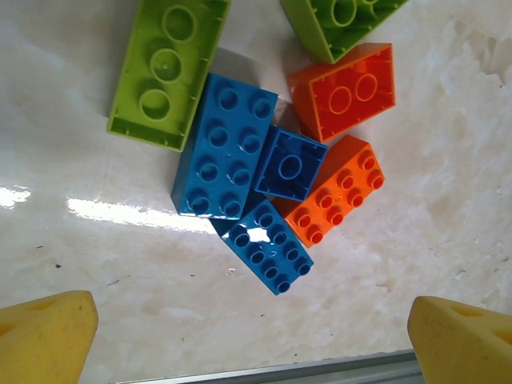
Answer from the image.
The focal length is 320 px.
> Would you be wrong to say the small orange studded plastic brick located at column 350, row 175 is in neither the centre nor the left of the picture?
no
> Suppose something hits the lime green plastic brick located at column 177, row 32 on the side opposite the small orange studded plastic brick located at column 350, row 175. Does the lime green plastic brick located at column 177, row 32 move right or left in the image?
right
